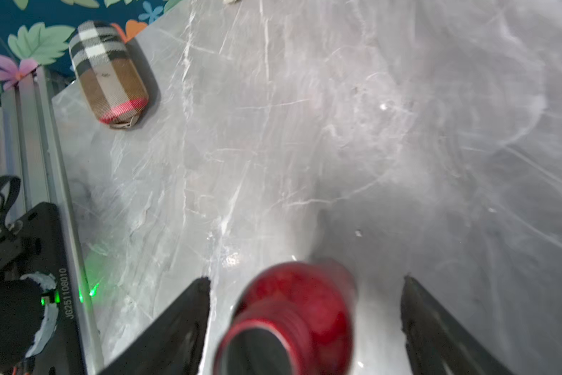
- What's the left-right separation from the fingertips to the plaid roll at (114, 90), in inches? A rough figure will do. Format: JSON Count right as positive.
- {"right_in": -7}
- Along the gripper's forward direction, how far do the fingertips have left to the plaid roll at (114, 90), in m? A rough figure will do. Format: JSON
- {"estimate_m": 0.19}
